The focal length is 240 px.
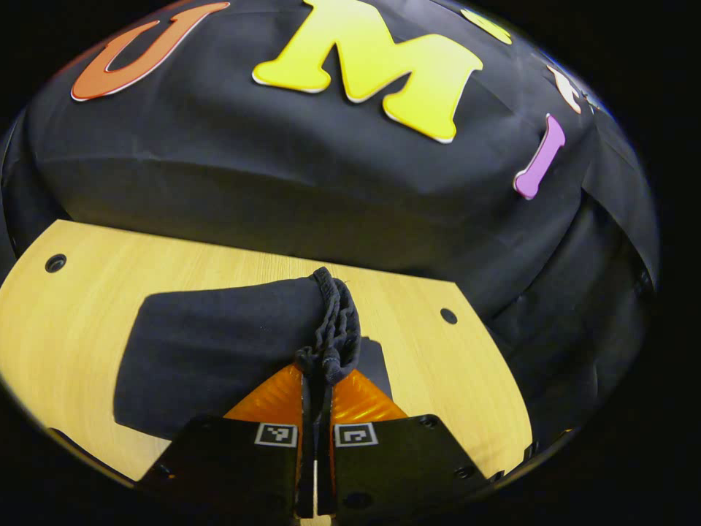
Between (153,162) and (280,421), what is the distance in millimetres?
422

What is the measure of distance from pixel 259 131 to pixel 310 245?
0.876ft

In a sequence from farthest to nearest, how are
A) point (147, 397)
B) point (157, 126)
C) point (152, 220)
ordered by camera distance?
point (152, 220), point (157, 126), point (147, 397)

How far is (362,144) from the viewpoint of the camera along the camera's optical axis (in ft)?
1.061

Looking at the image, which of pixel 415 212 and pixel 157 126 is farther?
pixel 415 212

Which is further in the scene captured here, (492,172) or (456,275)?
(456,275)

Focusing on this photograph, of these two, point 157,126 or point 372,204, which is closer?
point 157,126

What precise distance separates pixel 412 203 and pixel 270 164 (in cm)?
26.5

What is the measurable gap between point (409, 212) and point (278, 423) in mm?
433

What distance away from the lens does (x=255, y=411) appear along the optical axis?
0.077 meters

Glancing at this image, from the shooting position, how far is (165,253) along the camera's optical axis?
347 millimetres

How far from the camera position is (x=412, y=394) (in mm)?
278

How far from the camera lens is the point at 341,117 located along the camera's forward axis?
11.11 inches

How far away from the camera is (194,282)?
0.338 meters

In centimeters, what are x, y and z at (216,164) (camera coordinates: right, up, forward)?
(-20.2, 17.8, 28.8)

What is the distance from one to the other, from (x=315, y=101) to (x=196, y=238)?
0.359m

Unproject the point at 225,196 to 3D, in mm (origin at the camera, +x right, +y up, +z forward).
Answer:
(-206, 129, 338)

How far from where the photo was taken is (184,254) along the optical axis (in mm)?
369

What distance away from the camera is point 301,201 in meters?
0.383

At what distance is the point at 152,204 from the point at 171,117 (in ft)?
0.611

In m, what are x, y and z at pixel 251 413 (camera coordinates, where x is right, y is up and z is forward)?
(-0.041, -0.075, 0.075)

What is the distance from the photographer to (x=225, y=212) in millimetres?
362

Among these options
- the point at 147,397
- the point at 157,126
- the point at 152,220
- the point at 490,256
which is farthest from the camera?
the point at 490,256
